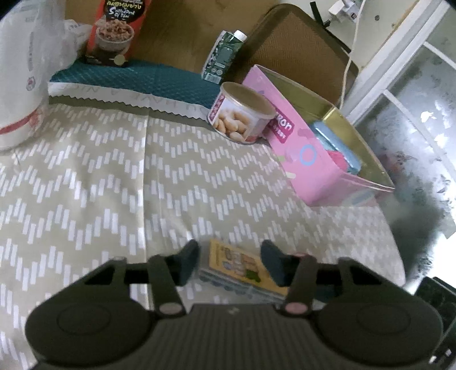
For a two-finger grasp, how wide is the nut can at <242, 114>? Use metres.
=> 0.077 metres
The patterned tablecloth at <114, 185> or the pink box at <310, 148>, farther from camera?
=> the pink box
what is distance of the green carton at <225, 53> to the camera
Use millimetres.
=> 370 millimetres
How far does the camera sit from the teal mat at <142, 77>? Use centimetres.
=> 28.8 centimetres
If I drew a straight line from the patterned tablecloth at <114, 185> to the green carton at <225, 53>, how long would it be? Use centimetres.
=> 36.6 centimetres
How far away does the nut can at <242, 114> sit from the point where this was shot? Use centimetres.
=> 25.2 centimetres
